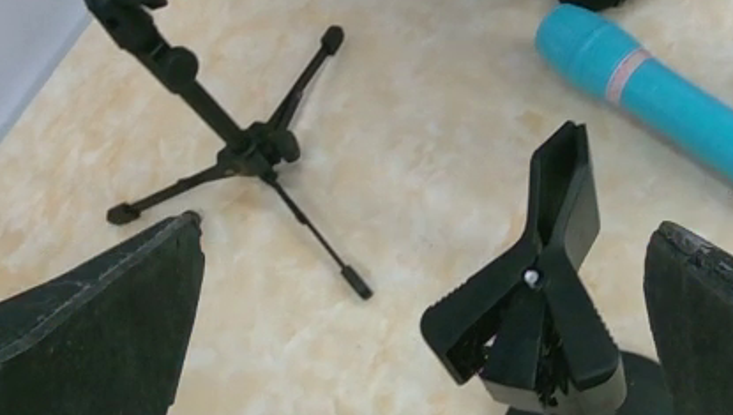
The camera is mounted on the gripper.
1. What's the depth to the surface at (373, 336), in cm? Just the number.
45.7
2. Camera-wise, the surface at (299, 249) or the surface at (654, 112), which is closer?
surface at (654, 112)
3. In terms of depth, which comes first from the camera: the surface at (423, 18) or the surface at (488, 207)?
surface at (488, 207)
